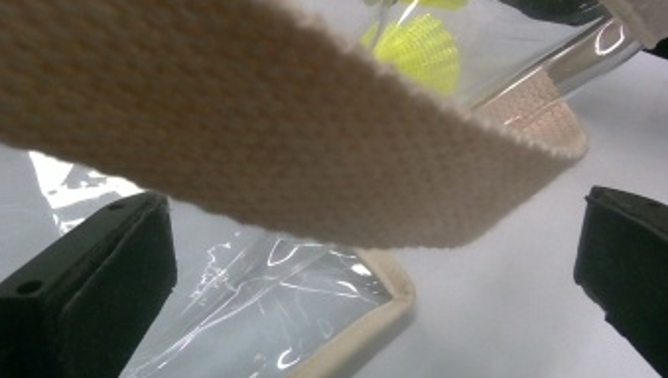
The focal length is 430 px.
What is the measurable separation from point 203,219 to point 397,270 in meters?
0.091

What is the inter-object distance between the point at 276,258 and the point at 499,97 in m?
0.108

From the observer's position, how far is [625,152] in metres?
0.315

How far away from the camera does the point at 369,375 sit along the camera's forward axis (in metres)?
0.155

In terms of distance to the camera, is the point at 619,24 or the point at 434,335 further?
the point at 434,335

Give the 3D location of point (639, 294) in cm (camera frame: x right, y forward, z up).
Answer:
(5.3, 7.4, -1.8)

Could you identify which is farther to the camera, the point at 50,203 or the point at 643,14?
the point at 50,203

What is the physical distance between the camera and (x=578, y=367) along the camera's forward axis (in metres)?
0.172

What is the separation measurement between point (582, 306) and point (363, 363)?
0.111m

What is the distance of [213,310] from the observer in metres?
0.163

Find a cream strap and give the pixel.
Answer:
[209, 126]

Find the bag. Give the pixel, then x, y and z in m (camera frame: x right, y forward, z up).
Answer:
[239,333], at (-0.034, 0.156, -0.053)

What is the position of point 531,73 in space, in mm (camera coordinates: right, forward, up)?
(59, 127, 35)

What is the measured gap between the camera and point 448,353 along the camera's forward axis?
6.57 inches

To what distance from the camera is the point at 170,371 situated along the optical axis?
0.143m

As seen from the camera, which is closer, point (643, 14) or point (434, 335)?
point (643, 14)

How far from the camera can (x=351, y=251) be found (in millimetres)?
187

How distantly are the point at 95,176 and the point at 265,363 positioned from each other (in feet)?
0.425

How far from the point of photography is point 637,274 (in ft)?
0.245
